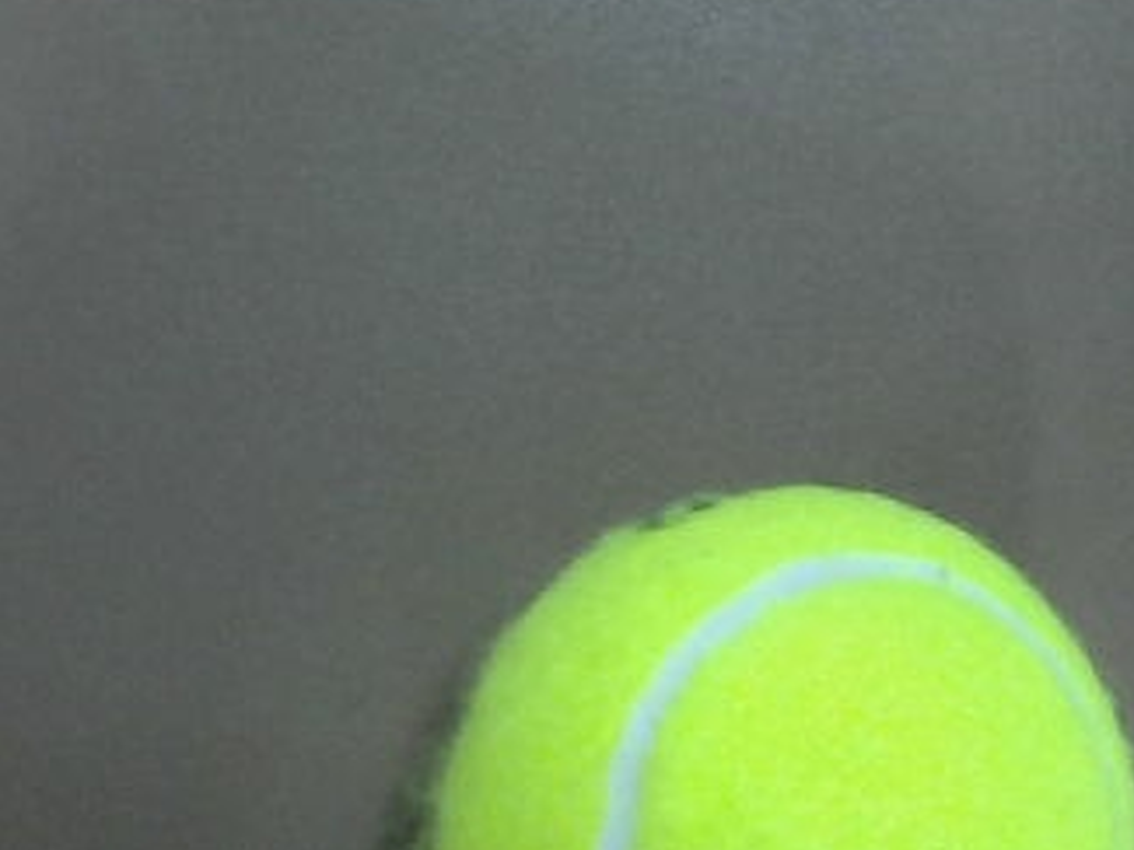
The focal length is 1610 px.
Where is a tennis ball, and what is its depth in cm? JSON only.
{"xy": [789, 774], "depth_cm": 14.0}
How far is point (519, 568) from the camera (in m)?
0.194
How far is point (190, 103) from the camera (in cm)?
19.1
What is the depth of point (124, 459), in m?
0.186
